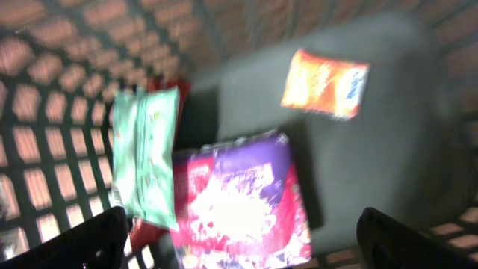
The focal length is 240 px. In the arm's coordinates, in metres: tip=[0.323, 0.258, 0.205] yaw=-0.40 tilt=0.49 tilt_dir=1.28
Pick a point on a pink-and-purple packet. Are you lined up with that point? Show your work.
Pink-and-purple packet: pixel (241, 217)
Going straight down, the gripper lands at: (247, 176)
Error right in the picture ≈ -0.005 m
Error up in the picture ≈ -0.037 m
Picture right, in the arm's axes = (cos(yaw), sin(yaw)) = (cos(-0.40), sin(-0.40)) = (0.921, -0.389)
Picture up, in the arm's axes = (-sin(yaw), cos(yaw)) = (0.389, 0.921)
Move = error right × picture right + error up × picture up = -0.005 × (0.921, -0.389) + (-0.037) × (0.389, 0.921) = (-0.019, -0.032) m
Goal = tip + move = (0.323, 0.258) + (-0.019, -0.032) = (0.304, 0.226) m
Length of the move = √((-0.019)² + (-0.032)²) = 0.037 m
Lined up (within 0.02 m)? 0.037 ≥ 0.02, so no
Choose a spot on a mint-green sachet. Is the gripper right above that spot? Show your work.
Mint-green sachet: pixel (145, 111)
Going straight down, the gripper lands at: (247, 176)
Error right in the picture ≈ -0.101 m
Error up in the picture ≈ 0.061 m
Picture right, in the arm's axes = (cos(yaw), sin(yaw)) = (cos(-0.40), sin(-0.40)) = (0.921, -0.389)
Picture up, in the arm's axes = (-sin(yaw), cos(yaw)) = (0.389, 0.921)
Move = error right × picture right + error up × picture up = -0.101 × (0.921, -0.389) + 0.061 × (0.389, 0.921) = (-0.069, 0.095) m
Goal = tip + move = (0.323, 0.258) + (-0.069, 0.095) = (0.254, 0.353) m
Length of the move = √((-0.069)² + 0.095²) = 0.117 m
Lined up (within 0.02 m)? 0.117 ≥ 0.02, so no
